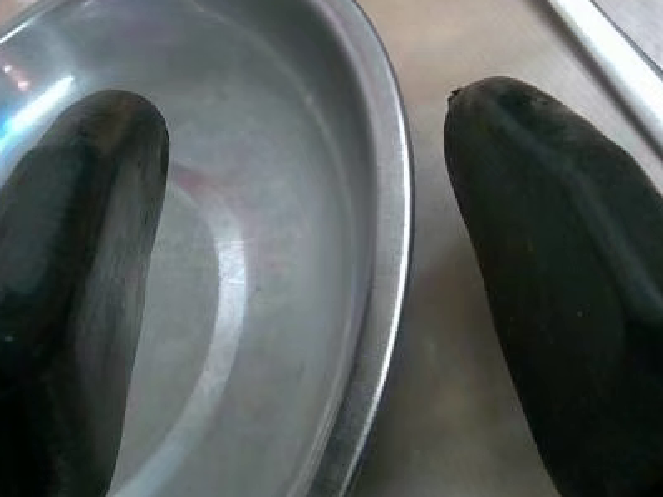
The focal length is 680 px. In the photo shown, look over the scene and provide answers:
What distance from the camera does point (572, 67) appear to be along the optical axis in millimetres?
125

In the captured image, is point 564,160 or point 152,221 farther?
point 152,221

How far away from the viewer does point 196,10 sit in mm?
160

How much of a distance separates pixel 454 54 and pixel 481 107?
5.1 centimetres

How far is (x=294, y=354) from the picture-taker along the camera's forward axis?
0.407ft

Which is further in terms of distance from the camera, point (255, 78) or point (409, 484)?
point (255, 78)

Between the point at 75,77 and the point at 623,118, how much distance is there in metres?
0.146

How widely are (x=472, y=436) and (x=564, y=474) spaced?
0.025 metres

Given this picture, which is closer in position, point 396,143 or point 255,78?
point 396,143

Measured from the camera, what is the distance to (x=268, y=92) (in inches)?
5.88

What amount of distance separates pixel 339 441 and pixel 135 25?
13.1 centimetres

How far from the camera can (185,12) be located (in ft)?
0.533

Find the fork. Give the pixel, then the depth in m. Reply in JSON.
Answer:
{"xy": [615, 54], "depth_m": 0.118}

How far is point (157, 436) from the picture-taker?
0.433 feet

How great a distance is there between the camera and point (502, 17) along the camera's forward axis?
13.6 centimetres

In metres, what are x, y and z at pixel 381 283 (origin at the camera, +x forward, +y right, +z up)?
(0.092, 0.007, -0.004)

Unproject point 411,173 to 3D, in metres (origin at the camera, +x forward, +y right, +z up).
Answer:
(0.100, 0.012, 0.011)

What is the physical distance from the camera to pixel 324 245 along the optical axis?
5.03 inches
